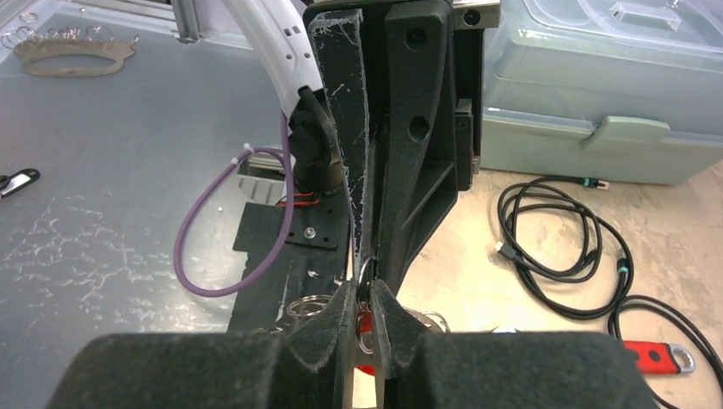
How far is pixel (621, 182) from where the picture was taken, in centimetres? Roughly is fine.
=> 58cm
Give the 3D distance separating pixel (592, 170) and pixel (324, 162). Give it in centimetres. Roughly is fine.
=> 41cm
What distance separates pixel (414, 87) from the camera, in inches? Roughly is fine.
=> 6in
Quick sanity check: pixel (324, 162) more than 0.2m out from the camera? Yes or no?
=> Yes
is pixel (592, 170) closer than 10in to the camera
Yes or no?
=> No
